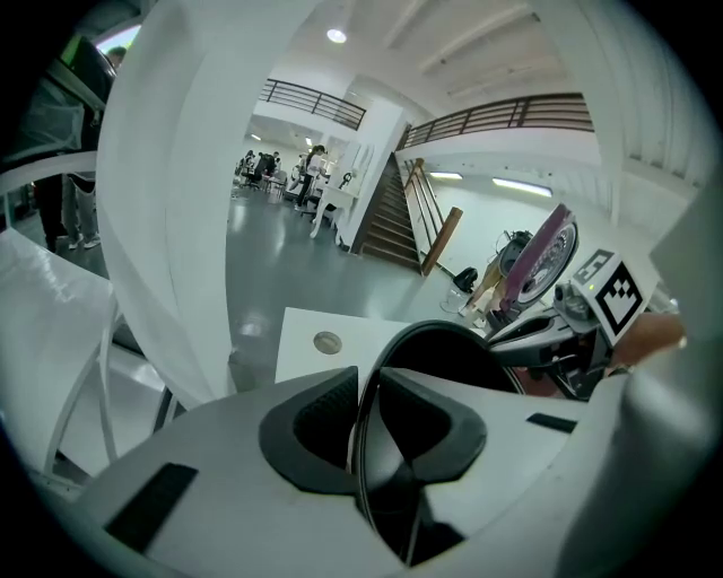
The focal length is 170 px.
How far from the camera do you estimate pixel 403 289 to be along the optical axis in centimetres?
222.5

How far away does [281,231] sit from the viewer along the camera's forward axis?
223.8 centimetres

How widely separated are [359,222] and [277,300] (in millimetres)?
1482

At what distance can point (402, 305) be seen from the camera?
1.900 meters

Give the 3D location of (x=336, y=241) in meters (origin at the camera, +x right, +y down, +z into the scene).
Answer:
(-0.439, -0.701, 2.498)

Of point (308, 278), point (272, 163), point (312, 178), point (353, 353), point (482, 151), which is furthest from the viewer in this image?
point (272, 163)

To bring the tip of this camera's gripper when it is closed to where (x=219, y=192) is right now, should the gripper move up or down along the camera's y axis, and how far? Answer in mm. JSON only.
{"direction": "up", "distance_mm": 282}

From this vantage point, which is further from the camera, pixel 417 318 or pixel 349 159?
pixel 349 159

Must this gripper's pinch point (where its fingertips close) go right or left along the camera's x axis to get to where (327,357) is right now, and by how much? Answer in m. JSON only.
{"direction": "left", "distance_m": 0.081}

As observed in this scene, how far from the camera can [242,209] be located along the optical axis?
2.363 m

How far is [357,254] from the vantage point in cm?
246.9

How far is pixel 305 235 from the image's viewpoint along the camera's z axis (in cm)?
244.0

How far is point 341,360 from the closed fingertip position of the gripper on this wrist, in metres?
0.230

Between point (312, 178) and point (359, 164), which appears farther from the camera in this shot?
point (312, 178)

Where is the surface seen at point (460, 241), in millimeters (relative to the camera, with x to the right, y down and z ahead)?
(2224, -1088, 3620)

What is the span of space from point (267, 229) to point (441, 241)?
106.21 inches

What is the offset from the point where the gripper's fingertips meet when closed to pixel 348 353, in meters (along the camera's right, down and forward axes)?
(-0.042, 0.083, 0.224)

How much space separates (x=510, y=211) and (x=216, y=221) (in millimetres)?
4194

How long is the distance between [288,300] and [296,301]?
6.4cm

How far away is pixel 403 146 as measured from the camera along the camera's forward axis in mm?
4553

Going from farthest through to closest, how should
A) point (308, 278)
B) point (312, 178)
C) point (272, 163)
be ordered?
point (272, 163)
point (312, 178)
point (308, 278)

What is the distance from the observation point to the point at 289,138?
384.9 cm

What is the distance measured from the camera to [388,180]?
2000 millimetres

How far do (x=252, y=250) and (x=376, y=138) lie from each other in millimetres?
2285

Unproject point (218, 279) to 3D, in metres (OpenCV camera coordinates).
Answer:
(-0.452, -0.025, 0.430)

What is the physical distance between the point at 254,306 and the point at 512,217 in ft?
13.909

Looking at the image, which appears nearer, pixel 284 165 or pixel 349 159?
pixel 349 159
